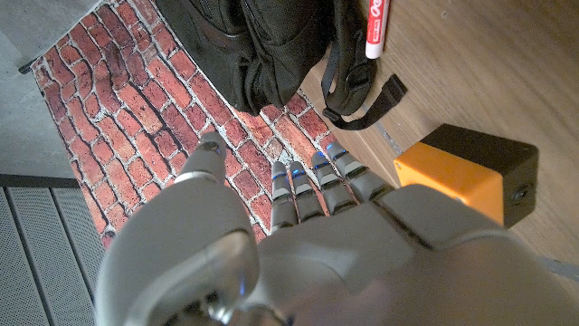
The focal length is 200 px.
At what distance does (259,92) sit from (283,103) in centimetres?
4.4

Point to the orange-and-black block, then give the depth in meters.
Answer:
(470, 172), 0.160 meters

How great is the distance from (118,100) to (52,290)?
3.660 feet

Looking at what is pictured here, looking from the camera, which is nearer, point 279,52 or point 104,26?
point 279,52

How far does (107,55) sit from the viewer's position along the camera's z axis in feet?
2.651

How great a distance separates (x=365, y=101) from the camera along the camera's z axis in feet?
1.079

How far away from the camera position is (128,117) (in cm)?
71.3

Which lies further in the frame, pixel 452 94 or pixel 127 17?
pixel 127 17

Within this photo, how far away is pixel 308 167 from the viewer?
62.2 cm

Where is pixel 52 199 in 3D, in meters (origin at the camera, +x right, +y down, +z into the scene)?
(-1.525, 0.191, 1.324)

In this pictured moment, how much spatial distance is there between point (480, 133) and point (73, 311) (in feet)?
5.844

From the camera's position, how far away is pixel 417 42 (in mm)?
186

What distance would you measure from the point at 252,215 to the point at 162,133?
0.413m

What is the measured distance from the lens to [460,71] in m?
0.166

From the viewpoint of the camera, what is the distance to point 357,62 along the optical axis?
23.3 cm

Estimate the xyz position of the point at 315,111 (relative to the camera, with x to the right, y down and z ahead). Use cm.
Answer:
(9.5, -16.2, 63.2)

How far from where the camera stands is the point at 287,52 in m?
0.211

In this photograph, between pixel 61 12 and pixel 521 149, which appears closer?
pixel 521 149
